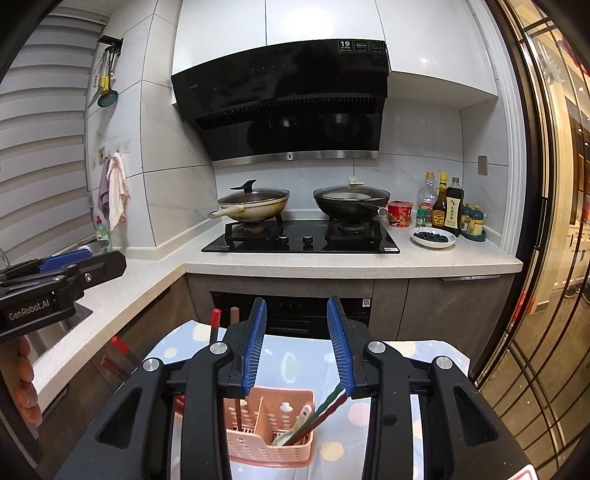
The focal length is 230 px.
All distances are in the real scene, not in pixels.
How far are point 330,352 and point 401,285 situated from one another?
0.384m

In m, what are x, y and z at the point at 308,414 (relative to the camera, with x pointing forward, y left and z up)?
(0.217, -0.014, -0.195)

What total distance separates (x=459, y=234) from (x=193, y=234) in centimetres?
129.3

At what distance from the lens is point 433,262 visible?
0.661 metres

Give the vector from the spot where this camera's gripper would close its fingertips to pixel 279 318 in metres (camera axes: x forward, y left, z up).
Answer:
(0.685, 0.064, -0.219)

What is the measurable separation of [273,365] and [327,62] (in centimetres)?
95.0

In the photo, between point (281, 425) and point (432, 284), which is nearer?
point (281, 425)

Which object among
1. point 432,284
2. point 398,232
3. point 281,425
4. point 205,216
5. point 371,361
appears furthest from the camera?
point 205,216

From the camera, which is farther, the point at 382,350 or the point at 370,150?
the point at 370,150

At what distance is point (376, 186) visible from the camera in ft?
3.735

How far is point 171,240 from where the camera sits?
2.912 ft

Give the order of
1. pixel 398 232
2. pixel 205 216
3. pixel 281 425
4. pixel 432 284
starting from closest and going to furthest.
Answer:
pixel 281 425 → pixel 432 284 → pixel 398 232 → pixel 205 216

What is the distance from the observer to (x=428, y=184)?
3.317 ft

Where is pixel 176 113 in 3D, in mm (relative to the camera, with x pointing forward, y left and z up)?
(826, 562, 628)

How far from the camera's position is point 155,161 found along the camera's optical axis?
75.3 centimetres

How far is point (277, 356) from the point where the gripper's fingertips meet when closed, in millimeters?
357

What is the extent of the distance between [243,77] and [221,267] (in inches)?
29.24

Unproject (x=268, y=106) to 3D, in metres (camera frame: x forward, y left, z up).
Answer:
(0.830, 0.120, 0.597)

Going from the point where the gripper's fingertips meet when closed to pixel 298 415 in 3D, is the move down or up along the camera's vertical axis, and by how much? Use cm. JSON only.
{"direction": "down", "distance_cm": 17.7}

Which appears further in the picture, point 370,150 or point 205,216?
point 205,216

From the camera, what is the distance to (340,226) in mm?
970

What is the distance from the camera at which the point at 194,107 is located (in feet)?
2.614

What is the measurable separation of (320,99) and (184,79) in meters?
0.603

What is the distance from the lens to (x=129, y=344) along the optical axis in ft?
1.620

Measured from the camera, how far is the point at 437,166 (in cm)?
103.3

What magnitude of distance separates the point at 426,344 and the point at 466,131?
116.6 cm

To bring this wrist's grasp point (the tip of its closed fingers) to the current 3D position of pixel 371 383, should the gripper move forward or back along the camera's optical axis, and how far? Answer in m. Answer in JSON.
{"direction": "back", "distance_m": 0.064}
